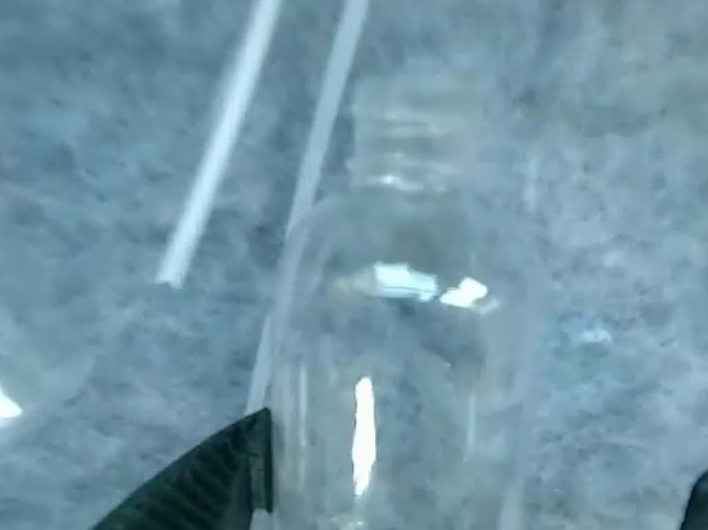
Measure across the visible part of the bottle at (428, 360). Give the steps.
Actual size: about 4.6 cm
Edges: (274, 353), (526, 366)
Apparent size = sqrt((526 - 274)^2 + (366 - 353)^2) = 252 px
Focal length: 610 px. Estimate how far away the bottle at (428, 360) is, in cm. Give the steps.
Distance = focal length * actual size / apparent size = 610 * 4.6 / 252 = 11.1 cm
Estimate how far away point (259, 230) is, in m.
0.112
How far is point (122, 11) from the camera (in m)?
0.101
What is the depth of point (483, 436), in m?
0.113
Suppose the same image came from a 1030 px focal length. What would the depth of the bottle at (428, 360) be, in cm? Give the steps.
Distance = focal length * actual size / apparent size = 1030 * 4.6 / 252 = 18.8 cm
